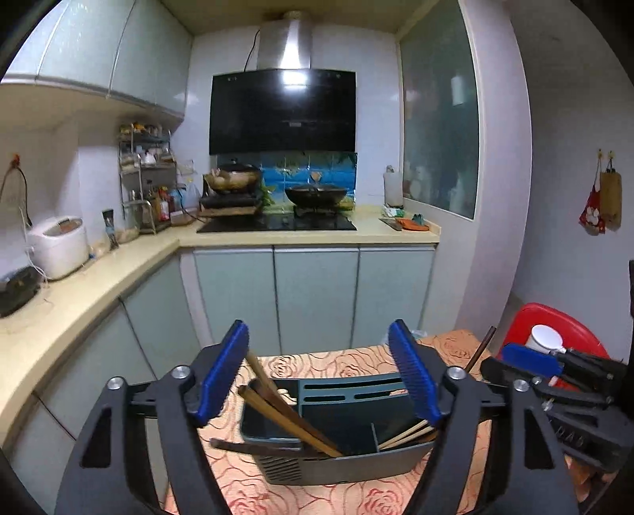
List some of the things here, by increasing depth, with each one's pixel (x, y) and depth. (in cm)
- wooden chopstick: [251, 397]; 11.6 cm
- wooden chopstick: [265, 387]; 13.6 cm
- dark gray utensil holder: [358, 414]; 21.8 cm
- wooden chopstick: [402, 437]; 23.1 cm
- metal spice rack: [126, 144]; 84.9 cm
- black wok: [304, 195]; 109.7 cm
- orange cloth: [407, 224]; 113.1 cm
- black electric appliance: [268, 110]; 116.2 cm
- black gas stove: [301, 220]; 123.1 cm

